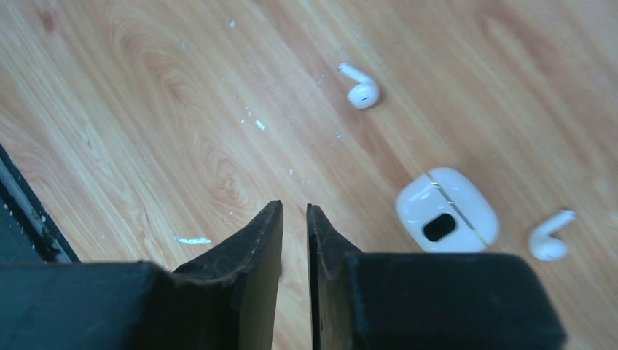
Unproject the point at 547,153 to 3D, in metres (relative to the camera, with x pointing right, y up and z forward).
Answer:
(0.137, 0.011, 0.176)

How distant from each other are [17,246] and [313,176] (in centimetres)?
29.6

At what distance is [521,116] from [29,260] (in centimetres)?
41.5

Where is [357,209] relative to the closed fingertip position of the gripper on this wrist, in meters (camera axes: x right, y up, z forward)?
(0.040, -0.006, 0.058)

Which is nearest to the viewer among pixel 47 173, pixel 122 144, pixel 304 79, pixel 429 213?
pixel 429 213

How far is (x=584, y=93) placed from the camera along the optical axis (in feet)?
0.549

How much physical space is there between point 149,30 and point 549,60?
258 millimetres

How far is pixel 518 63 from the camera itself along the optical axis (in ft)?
0.567

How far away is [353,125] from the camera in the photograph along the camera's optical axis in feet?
0.656

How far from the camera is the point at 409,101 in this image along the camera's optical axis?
0.622 ft

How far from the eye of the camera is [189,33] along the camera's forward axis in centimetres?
21.9

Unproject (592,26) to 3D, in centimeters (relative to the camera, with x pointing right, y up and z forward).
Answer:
(15.0, 7.7, 16.2)

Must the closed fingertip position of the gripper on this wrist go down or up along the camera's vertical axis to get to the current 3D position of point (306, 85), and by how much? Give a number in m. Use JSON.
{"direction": "up", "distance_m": 0.075}

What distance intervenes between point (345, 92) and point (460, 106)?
0.068 m

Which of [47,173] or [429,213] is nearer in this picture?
[429,213]

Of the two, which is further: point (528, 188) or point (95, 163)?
point (95, 163)

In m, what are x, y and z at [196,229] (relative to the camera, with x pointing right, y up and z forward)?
(-0.084, -0.043, 0.241)

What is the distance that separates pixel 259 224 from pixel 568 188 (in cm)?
17.7

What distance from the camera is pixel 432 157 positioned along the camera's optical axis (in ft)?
0.626

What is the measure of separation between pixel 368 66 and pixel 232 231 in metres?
0.149

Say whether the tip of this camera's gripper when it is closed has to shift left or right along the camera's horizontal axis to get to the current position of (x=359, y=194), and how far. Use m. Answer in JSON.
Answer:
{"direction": "right", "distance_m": 0.041}

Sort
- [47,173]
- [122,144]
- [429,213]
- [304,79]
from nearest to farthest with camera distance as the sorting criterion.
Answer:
[429,213]
[304,79]
[122,144]
[47,173]

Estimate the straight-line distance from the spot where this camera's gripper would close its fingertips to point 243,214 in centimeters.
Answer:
8.9

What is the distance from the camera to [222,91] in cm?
21.9

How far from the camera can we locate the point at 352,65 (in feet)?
0.639

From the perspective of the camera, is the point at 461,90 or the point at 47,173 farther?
the point at 47,173

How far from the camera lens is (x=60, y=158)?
264 mm
